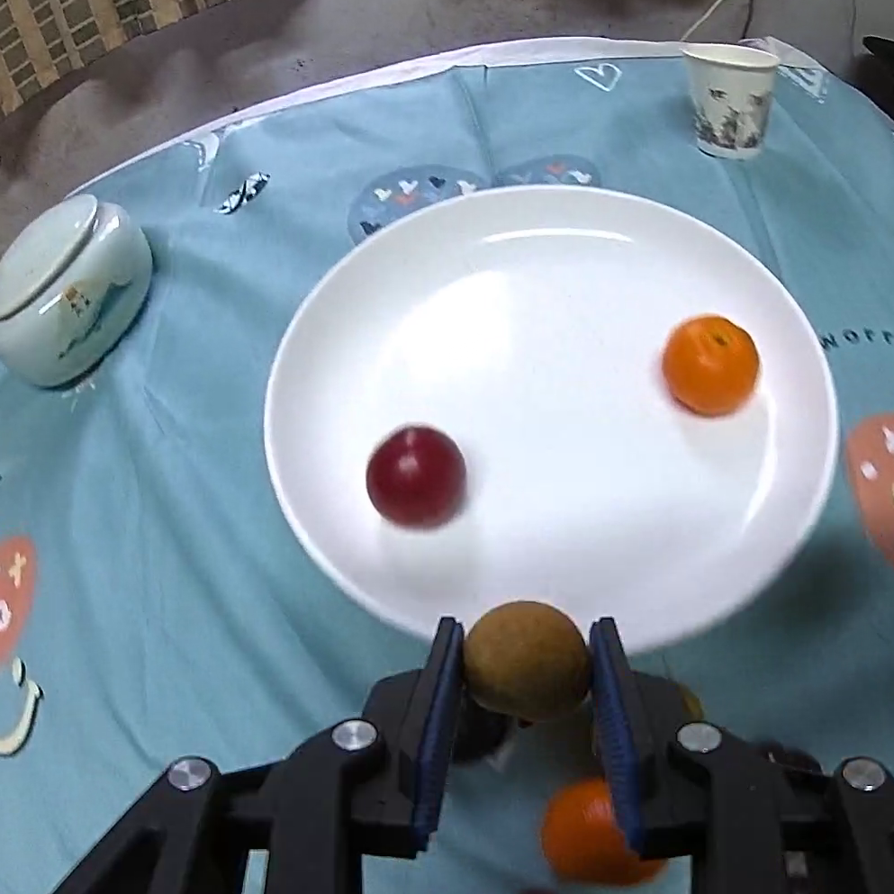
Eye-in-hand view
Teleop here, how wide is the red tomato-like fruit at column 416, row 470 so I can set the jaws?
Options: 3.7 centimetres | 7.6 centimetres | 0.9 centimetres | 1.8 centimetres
3.7 centimetres
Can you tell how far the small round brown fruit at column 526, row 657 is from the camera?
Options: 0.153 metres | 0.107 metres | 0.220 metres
0.107 metres
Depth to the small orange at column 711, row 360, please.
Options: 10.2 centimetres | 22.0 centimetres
22.0 centimetres
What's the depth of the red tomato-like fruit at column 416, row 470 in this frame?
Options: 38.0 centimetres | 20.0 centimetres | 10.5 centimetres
20.0 centimetres
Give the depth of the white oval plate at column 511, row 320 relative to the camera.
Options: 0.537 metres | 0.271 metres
0.271 metres
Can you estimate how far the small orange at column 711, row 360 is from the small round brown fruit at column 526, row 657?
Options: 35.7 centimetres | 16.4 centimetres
16.4 centimetres
